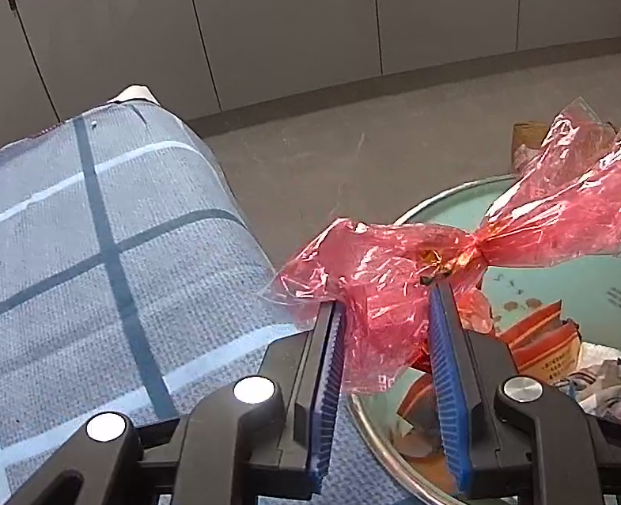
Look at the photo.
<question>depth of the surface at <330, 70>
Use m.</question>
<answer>1.152 meters</answer>
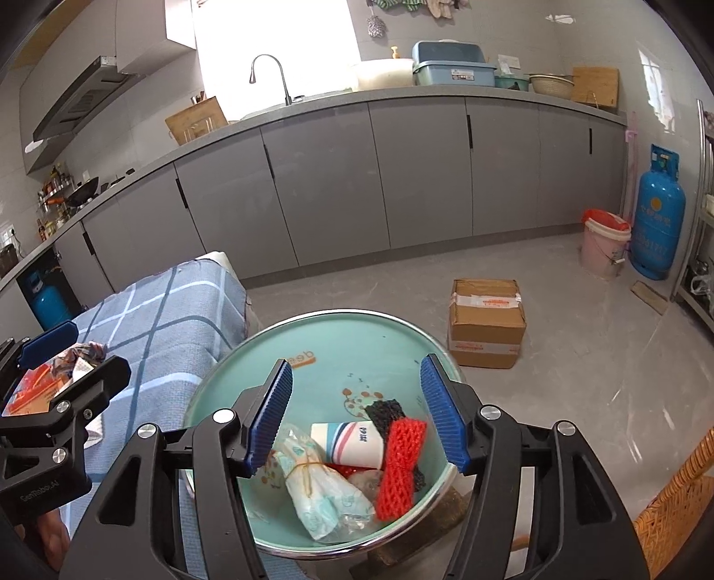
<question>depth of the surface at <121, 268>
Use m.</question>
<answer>1.153 meters</answer>
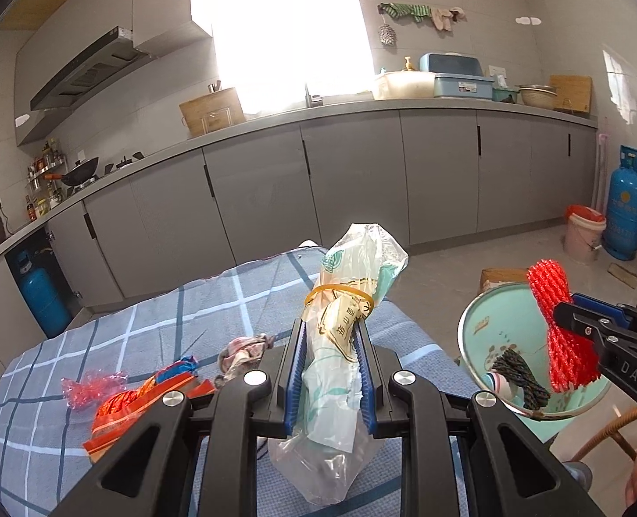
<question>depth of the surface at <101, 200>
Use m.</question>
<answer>1.045 meters</answer>
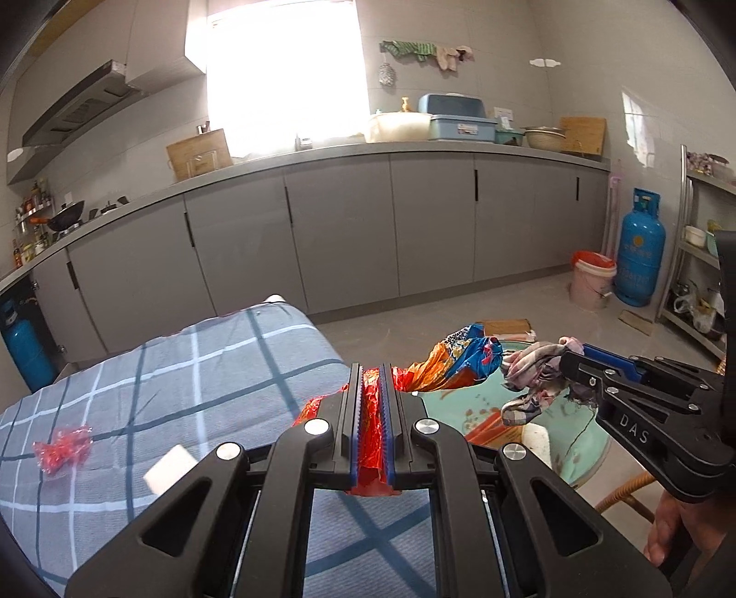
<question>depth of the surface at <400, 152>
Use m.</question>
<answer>1.022 meters</answer>
